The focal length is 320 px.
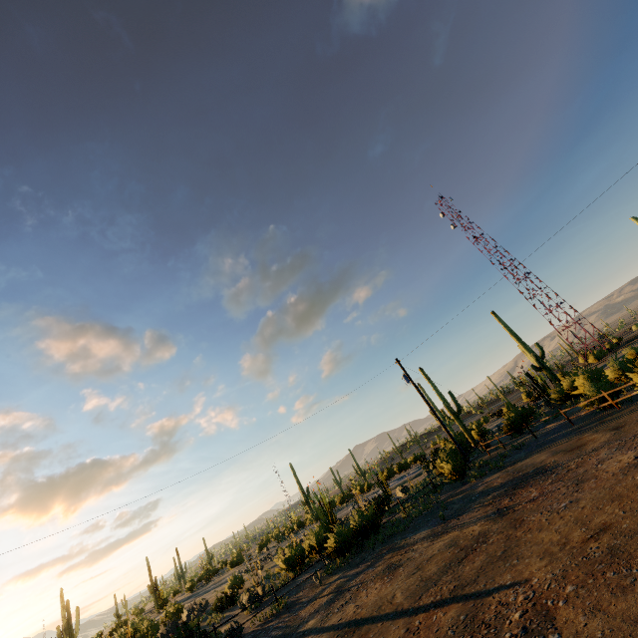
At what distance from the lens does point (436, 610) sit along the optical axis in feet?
22.7

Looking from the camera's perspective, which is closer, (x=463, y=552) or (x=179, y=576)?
(x=463, y=552)

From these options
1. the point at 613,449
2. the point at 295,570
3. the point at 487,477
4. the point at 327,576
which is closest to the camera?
the point at 613,449

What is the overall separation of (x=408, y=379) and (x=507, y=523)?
51.5ft

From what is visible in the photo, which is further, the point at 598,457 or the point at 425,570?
the point at 598,457

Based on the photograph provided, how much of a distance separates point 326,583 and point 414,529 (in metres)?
4.62

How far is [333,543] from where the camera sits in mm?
17125

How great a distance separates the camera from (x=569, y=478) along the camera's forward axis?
384 inches

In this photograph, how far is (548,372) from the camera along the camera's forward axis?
27.0 m

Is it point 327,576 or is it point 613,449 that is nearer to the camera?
point 613,449

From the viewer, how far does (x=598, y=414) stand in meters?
16.5

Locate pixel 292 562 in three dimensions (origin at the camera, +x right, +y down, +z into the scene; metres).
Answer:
(-1.61, 14.90, 19.50)

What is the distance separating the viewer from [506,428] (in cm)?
2412

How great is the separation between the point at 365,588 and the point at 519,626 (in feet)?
24.1

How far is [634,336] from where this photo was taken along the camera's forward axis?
73.1 metres

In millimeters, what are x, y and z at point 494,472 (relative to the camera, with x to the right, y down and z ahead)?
(9256, 8050, 16781)

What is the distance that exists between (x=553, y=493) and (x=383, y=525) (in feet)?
37.0

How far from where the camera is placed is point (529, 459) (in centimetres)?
1541

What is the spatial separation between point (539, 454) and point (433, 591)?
10799 millimetres

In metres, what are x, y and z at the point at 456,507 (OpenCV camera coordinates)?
(6.10, 8.41, 14.20)

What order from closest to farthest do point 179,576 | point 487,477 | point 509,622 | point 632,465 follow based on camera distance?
point 509,622 < point 632,465 < point 487,477 < point 179,576

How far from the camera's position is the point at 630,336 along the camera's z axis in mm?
78562

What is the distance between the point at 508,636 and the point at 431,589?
11.7 ft
